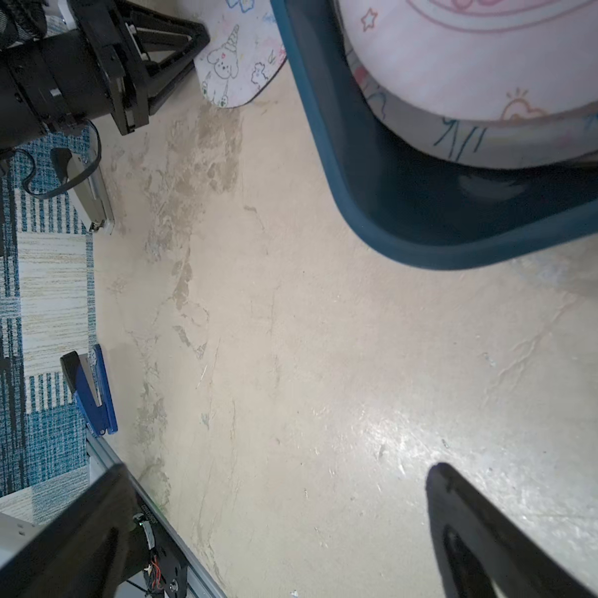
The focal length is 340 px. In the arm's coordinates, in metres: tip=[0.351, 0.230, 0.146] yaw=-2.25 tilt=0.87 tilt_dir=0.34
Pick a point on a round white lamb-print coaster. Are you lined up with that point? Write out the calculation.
Round white lamb-print coaster: pixel (240, 61)
Spot straight below the gripper: (449, 386)
Error right in the picture: about -0.174 m
Error up in the picture: about 0.232 m
Picture right, in the arm's axes = (cos(yaw), sin(yaw)) = (cos(-2.25), sin(-2.25)) = (-0.628, -0.778)
Picture up, in the arm's axes = (-sin(yaw), cos(yaw)) = (0.778, -0.628)
Move = error right * picture right + error up * picture up = -0.174 * (-0.628, -0.778) + 0.232 * (0.778, -0.628) = (0.290, -0.010) m
Target = tip + move = (0.351, 0.230) + (0.290, -0.010) = (0.641, 0.220) m
Distance to move = sqrt(0.290^2 + (-0.010)^2) = 0.290 m
Lined up (within 0.02 m)? 0.290 >= 0.02, so no
